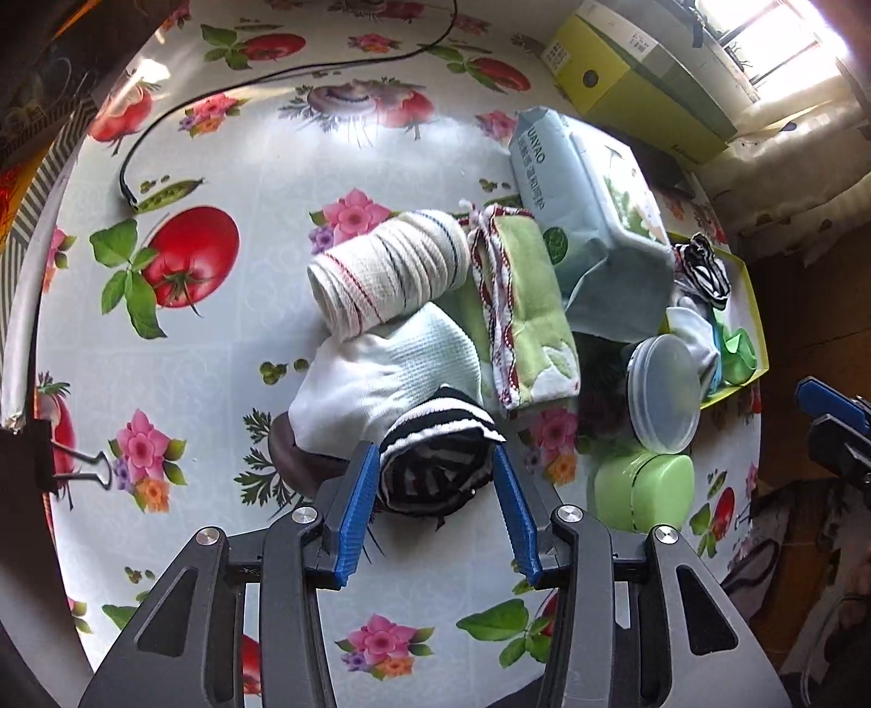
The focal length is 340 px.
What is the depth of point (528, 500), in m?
0.084
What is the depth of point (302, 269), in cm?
16.9
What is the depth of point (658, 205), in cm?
28.8
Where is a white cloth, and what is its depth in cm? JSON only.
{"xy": [358, 386], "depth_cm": 13.4}
